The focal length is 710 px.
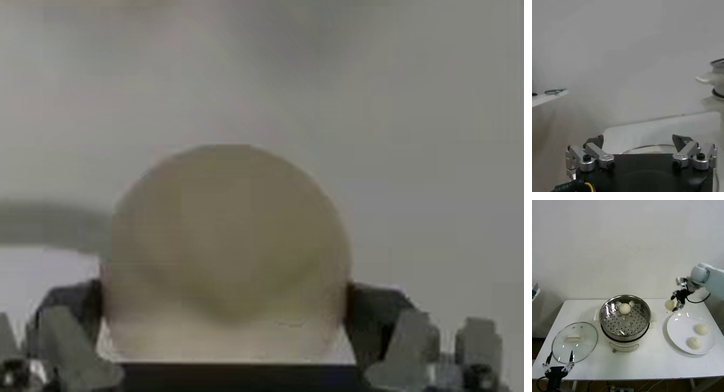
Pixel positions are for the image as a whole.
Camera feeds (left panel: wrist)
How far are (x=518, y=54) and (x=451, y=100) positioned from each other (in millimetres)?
58

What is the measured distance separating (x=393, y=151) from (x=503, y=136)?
0.08 m

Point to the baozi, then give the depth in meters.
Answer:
(231, 244), 0.224 meters

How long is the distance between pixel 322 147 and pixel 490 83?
0.456 feet

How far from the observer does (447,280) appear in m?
0.51

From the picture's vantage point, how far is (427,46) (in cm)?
53.4

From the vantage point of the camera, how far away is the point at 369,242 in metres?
0.51

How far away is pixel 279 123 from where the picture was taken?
1.639ft

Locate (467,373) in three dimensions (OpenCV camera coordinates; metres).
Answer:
(0.045, 0.040, 0.169)

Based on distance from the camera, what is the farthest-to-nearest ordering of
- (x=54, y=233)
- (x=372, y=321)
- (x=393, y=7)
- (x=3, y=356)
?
(x=393, y=7) > (x=54, y=233) > (x=372, y=321) > (x=3, y=356)

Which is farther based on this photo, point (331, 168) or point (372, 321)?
point (331, 168)

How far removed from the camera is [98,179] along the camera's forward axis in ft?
1.50

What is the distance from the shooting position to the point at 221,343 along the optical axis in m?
0.22

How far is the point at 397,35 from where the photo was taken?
0.53 metres

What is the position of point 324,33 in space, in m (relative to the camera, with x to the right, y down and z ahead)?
(0.045, -0.120, 0.517)

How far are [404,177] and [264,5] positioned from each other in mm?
159

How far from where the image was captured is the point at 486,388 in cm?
16.3

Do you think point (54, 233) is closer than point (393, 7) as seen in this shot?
Yes
